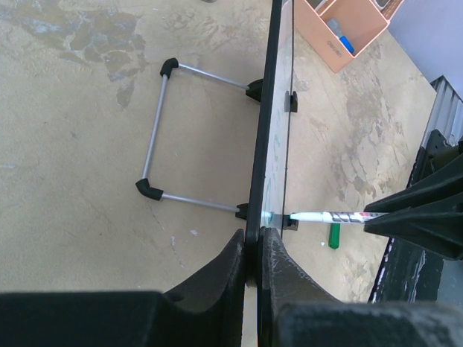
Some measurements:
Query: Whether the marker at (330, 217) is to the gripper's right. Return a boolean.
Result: True
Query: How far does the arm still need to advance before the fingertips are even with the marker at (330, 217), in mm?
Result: 87mm.
